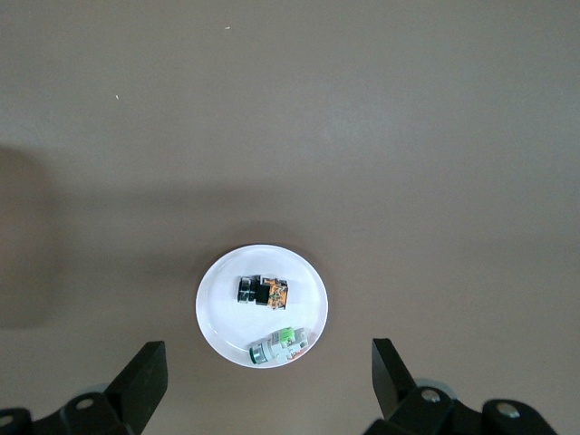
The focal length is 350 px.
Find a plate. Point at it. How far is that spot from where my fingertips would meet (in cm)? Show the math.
Where the fingertips would meet: at (268, 346), depth: about 16.4 cm
Plate: at (232, 325), depth: about 50.8 cm
Forward = object depth - fingertip depth = 50.8 - 16.4 = 34.4 cm
Right of the fingertips: about -7.6 cm
Down from the fingertips: about 9.5 cm
Straight-line distance = sqrt(forward^2 + right^2 + down^2) = sqrt(34.4^2 + (-7.6)^2 + 9.5^2) = 36.5 cm
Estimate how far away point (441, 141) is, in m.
0.475
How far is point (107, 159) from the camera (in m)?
0.462
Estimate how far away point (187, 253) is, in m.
0.489
